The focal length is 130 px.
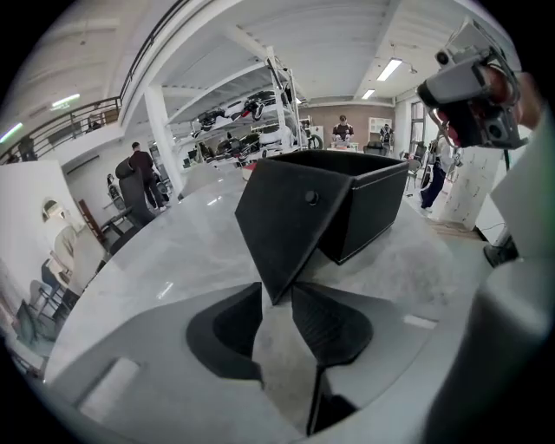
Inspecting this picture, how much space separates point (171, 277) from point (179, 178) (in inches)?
100.41

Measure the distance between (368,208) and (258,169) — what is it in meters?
0.184

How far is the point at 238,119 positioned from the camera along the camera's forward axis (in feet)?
3.423

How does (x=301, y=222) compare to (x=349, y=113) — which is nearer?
(x=301, y=222)

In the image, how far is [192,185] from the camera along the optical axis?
3.694ft

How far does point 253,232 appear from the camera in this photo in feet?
0.558

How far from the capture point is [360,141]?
461.7 centimetres

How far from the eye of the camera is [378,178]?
0.097 metres

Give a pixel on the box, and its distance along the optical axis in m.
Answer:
(369, 196), 0.100 m

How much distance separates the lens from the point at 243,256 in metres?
0.168

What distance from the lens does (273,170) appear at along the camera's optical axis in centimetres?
17.5

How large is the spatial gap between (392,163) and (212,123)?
175.8 cm

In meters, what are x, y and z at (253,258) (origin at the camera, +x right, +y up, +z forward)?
(-0.028, -0.048, 0.154)

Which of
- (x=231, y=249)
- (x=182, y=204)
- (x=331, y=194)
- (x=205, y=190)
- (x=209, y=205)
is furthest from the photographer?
(x=205, y=190)

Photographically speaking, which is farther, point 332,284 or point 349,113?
point 349,113

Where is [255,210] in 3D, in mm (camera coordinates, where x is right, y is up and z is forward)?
(-30, 13, 186)

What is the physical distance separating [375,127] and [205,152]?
6.076 metres

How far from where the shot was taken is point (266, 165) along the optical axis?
200mm
